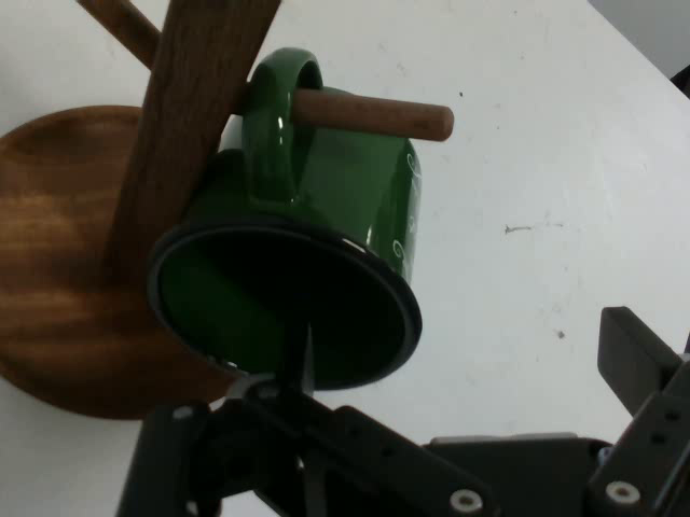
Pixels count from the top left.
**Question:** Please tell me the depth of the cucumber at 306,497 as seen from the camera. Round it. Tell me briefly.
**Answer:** I don't see any cucumber in this image.

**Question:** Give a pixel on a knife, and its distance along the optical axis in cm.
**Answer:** I can't find the knife in this picture.

